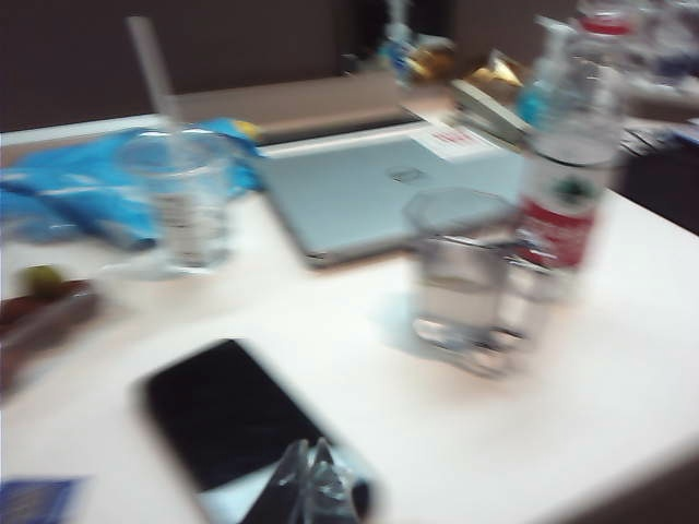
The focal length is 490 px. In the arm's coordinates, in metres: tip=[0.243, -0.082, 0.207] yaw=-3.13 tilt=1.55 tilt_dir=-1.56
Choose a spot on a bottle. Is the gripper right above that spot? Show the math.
Bottle: at (563, 186)
Where the gripper would land: below the picture
Offset right in the picture ≈ 0.157 m
Offset up in the picture ≈ 0.283 m
Picture right, in the arm's axes = (cos(yaw), sin(yaw)) = (cos(-3.13), sin(-3.13)) = (-1.000, -0.012)
Picture up, in the arm's axes = (-sin(yaw), cos(yaw)) = (0.012, -1.000)
Move = offset right · picture right + offset up · picture up = 0.157 · (-1.000, -0.012) + 0.283 · (0.012, -1.000) = (-0.154, -0.285) m
Goal = tip + move = (0.243, -0.082) + (-0.154, -0.285) = (0.089, -0.367) m
Distance to move = √((-0.154)² + (-0.285)²) = 0.324 m
Lined up (within 0.02 m)? 0.324 ≥ 0.02, so no
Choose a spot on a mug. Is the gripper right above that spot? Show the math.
Mug: at (459, 274)
Where the gripper would land: below the picture
Offset right in the picture ≈ 0.074 m
Offset up in the picture ≈ 0.217 m
Picture right, in the arm's axes = (cos(yaw), sin(yaw)) = (cos(-3.13), sin(-3.13)) = (-1.000, -0.012)
Picture up, in the arm's axes = (-sin(yaw), cos(yaw)) = (0.012, -1.000)
Move = offset right · picture right + offset up · picture up = 0.074 · (-1.000, -0.012) + 0.217 · (0.012, -1.000) = (-0.071, -0.218) m
Goal = tip + move = (0.243, -0.082) + (-0.071, -0.218) = (0.172, -0.300) m
Distance to move = √((-0.071)² + (-0.218)²) = 0.229 m
Lined up (within 0.02 m)? 0.229 ≥ 0.02, so no
